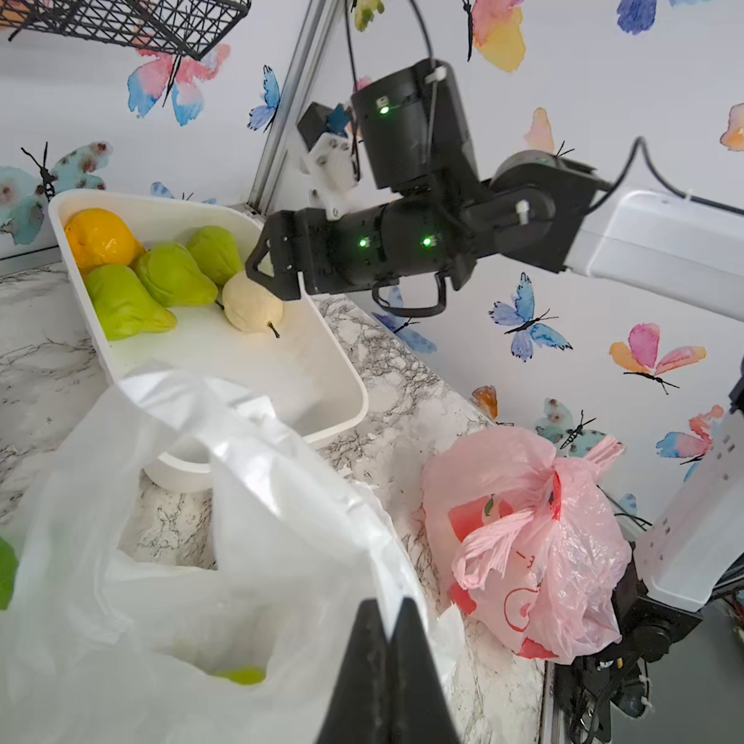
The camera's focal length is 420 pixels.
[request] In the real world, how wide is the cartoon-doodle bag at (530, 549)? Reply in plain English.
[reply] Around 19.6cm, I'd say.
